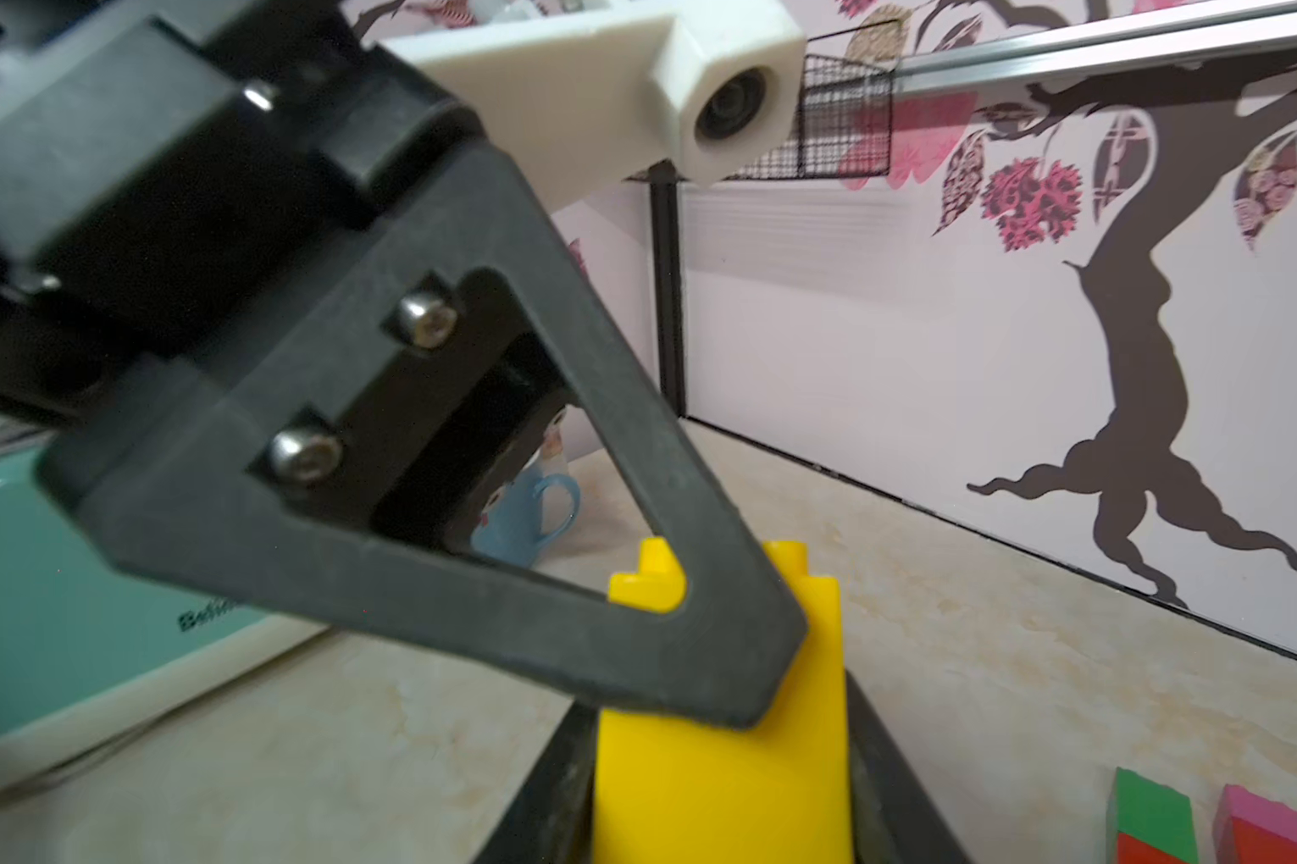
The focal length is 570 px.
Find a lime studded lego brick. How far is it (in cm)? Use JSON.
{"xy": [1149, 811], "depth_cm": 29.3}
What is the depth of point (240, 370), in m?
0.066
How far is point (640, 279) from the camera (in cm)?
84.2
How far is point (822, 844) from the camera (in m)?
0.071
